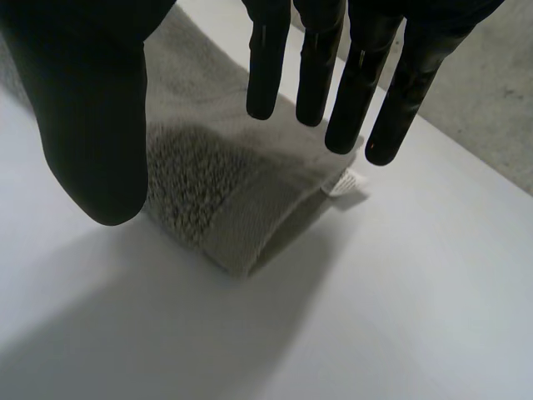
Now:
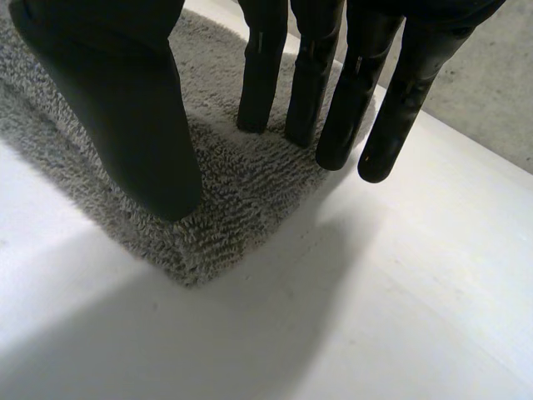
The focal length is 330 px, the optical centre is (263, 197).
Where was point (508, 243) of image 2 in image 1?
[418, 204]
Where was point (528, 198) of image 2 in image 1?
[451, 166]
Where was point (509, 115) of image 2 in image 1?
[445, 87]
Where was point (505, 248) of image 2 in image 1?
[414, 208]
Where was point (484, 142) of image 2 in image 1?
[422, 113]
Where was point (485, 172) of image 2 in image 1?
[417, 140]
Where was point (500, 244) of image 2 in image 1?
[411, 204]
